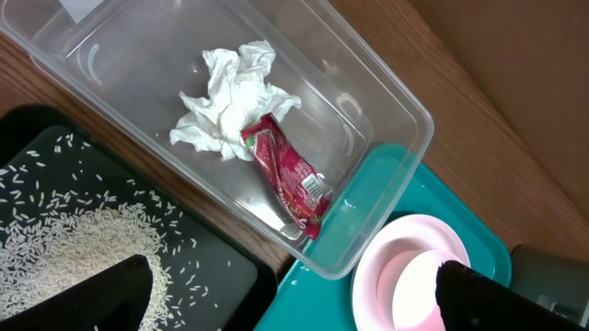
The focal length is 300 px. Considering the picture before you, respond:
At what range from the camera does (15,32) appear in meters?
0.251

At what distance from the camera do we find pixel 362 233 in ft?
0.867

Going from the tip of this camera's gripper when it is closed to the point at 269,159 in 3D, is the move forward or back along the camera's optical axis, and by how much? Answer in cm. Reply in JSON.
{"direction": "forward", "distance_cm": 19.4}

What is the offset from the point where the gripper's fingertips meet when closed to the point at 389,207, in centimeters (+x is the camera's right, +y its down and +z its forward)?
(8.5, 0.3, 17.1)

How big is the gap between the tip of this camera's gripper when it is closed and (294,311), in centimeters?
27.2

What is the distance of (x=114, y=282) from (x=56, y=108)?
10.60 inches

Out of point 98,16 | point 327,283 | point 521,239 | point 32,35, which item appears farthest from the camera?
point 521,239

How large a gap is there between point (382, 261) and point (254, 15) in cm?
32.8

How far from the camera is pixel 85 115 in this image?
276 mm

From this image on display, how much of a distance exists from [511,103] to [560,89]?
0.218ft

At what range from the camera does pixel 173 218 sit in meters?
0.297

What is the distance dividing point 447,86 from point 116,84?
0.432 metres

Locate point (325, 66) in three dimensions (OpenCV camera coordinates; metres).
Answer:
(0.034, -0.114, 0.339)

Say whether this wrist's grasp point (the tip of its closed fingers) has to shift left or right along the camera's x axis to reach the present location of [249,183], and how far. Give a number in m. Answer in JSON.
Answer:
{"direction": "left", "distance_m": 0.049}

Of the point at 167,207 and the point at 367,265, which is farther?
the point at 367,265

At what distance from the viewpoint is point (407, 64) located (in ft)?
1.378

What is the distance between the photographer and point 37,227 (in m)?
0.257

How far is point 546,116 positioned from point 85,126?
1.905 feet

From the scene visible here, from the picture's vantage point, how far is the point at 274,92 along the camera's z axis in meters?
0.311

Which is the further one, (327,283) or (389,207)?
(327,283)

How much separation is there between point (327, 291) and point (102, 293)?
0.313 meters

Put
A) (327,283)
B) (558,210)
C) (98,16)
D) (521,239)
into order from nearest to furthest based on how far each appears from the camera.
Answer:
(98,16)
(327,283)
(521,239)
(558,210)

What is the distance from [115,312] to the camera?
0.078 m

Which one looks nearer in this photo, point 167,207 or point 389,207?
point 389,207

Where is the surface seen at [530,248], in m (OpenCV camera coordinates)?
(0.366, 0.128, 0.461)

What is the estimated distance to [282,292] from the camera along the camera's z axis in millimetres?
331

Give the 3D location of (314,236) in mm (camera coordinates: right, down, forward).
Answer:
(20, 75, 320)
